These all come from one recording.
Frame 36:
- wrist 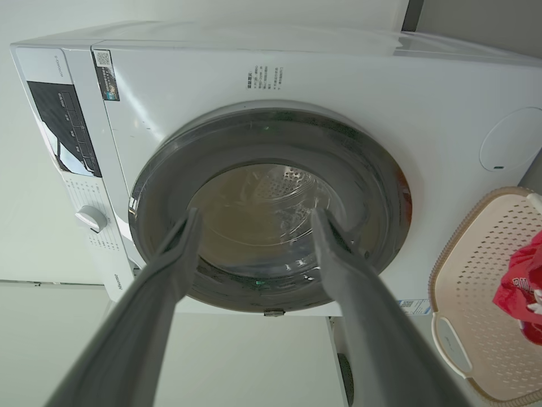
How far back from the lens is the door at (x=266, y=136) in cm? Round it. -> 38 cm.
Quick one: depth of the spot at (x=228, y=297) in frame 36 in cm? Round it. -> 63 cm.
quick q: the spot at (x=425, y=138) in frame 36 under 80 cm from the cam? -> Yes.
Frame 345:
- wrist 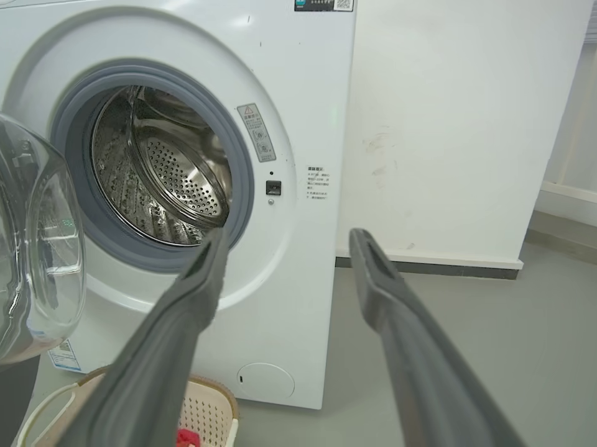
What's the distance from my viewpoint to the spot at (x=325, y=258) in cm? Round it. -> 47 cm.
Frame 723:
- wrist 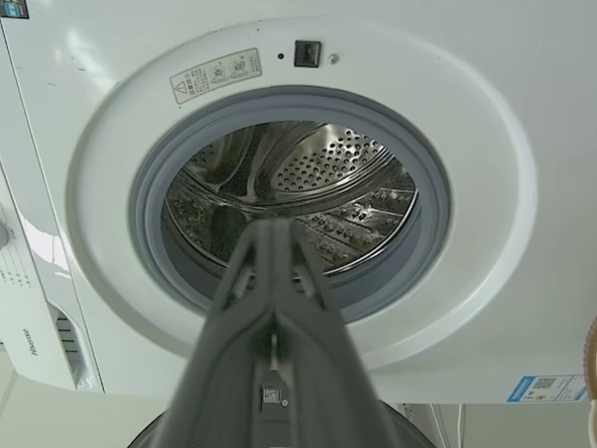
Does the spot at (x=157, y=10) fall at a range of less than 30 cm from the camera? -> No.
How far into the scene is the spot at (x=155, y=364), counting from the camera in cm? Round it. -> 67 cm.
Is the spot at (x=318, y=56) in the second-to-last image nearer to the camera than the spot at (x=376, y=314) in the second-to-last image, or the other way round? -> The spot at (x=376, y=314) in the second-to-last image.
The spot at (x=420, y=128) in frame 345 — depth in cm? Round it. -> 95 cm.
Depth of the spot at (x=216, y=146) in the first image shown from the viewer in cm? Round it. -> 38 cm.
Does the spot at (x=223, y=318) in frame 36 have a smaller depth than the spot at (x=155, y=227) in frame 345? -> No.
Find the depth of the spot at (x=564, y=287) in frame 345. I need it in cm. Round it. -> 109 cm.
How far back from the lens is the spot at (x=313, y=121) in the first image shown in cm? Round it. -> 36 cm.
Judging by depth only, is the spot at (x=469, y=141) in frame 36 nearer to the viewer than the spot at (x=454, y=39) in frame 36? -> Yes.
